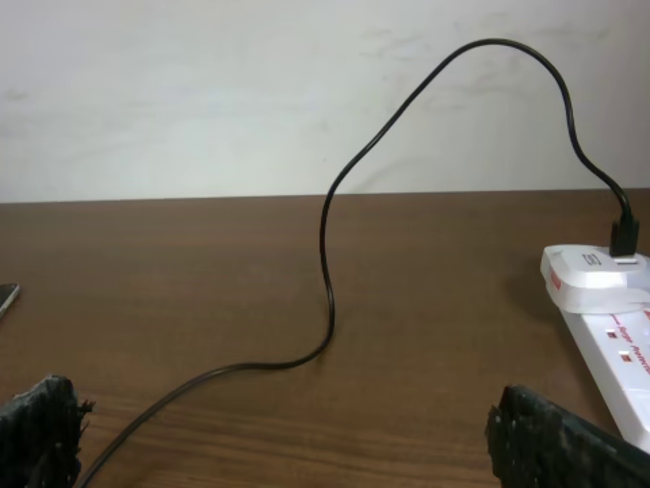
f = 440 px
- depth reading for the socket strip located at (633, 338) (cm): 30.7
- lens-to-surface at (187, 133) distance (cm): 60.9
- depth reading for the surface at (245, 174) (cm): 62.9
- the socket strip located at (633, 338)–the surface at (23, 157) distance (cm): 79.2
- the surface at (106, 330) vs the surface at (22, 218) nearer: surface at (106, 330)
